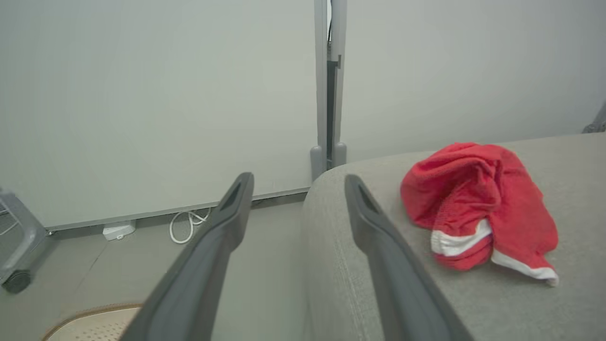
| farther from viewpoint point (46, 217) vs point (409, 223) | point (46, 217) |
| estimated 3D distance, point (93, 206) to point (152, 179) (inches) | 9 |
| depth reading for point (93, 206) (inches) | 28 |
| point (51, 246) camera range (inches) | 30 |
